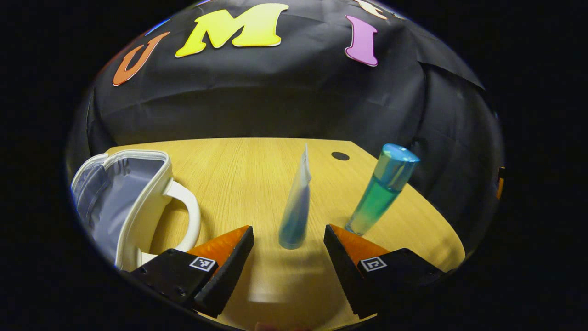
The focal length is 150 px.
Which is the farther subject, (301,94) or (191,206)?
(301,94)

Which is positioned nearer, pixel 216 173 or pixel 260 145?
pixel 216 173

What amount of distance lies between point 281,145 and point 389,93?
1.600ft

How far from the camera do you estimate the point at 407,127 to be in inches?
17.44

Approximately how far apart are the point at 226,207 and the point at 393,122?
64.7cm

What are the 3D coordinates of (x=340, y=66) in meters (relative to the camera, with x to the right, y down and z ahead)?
(0.147, -0.357, 0.337)

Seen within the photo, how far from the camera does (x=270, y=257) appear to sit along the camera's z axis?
0.419 ft

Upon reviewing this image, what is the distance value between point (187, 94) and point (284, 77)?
0.285m

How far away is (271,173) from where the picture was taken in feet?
0.896

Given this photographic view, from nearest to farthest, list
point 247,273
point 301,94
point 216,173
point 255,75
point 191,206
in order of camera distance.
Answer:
point 247,273 → point 191,206 → point 216,173 → point 255,75 → point 301,94

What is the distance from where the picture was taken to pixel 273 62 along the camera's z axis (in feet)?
0.980

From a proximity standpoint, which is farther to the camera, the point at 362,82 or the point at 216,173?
the point at 362,82

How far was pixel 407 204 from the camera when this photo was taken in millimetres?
217

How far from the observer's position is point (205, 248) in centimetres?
8.0

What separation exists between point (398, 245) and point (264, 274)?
7.14 inches

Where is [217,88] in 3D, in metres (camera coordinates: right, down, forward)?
(-0.209, -0.244, 0.304)

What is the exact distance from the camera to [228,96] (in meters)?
0.328

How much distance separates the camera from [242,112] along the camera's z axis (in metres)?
0.367

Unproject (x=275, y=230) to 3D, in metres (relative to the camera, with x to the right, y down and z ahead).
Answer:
(-0.022, 0.088, 0.162)

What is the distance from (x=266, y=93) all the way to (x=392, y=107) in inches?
19.03

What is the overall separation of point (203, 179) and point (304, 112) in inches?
13.38

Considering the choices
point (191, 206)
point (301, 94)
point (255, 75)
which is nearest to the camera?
point (191, 206)

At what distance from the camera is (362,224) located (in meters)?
0.142
